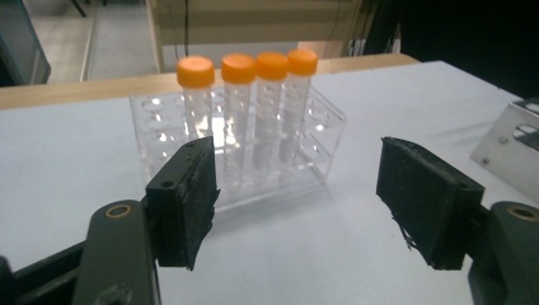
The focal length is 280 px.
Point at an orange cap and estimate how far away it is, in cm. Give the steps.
Location: (195, 73)
Opposite edges: (177, 71), (214, 71)
Size in pixels = 214 - 177 = 37 px
Real size ≈ 2.0 cm
Depth = focal length × real size / size in pixels = 280 × 2.0 / 37 = 15.1 cm
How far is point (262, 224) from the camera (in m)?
0.222
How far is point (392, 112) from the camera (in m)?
0.388
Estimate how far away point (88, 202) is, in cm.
22.0
